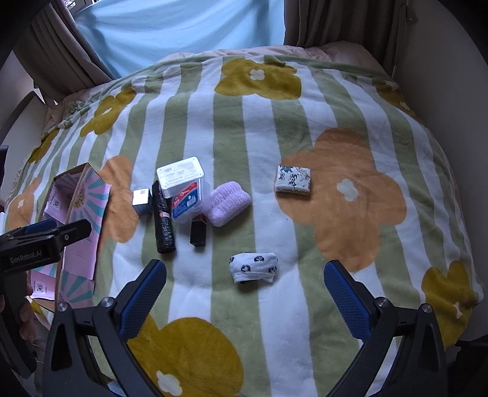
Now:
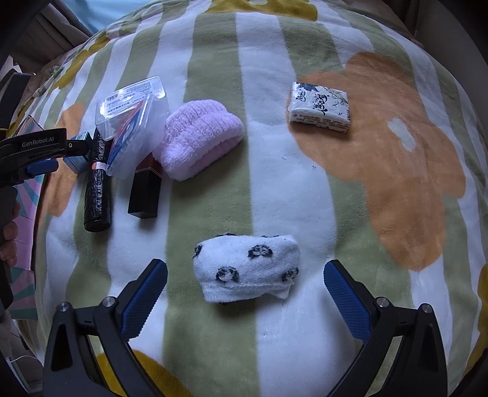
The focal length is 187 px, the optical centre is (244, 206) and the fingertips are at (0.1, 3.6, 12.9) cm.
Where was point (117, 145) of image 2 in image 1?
[181, 206]
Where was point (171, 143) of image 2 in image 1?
[214, 208]
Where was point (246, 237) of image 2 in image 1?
[253, 253]
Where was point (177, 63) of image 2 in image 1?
[204, 142]
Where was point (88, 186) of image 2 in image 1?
[159, 226]
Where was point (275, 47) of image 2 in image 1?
[269, 133]
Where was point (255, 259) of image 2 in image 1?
[257, 261]
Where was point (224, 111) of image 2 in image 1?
[240, 190]
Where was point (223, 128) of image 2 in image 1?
[240, 201]
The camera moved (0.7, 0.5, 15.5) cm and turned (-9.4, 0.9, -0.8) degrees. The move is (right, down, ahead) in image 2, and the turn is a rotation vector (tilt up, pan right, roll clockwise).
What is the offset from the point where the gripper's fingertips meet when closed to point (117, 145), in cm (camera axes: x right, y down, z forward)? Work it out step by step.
Match in image 1: (181, 206)
Lens distortion: too large to triangulate
Depth ~ 13.2 cm
Right of the camera ~ -11.3 cm
Down from the camera ~ -5.4 cm
Offset = (right, down, depth) - fingertips = (-11.3, -5.4, 13.2) - (0.1, 3.6, 12.9) = (-11.4, -9.0, 0.3) cm
Between the fingers? no
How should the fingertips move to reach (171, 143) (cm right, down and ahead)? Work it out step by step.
Match in image 1: (214, 208)
Lens distortion: too large to triangulate
Depth ~ 13.5 cm
Right of the camera ~ -5.8 cm
Down from the camera ~ -5.1 cm
Offset = (right, down, depth) - fingertips = (-5.8, -5.1, 13.5) - (0.1, 3.6, 12.9) = (-5.9, -8.7, 0.6) cm
Between the fingers? no
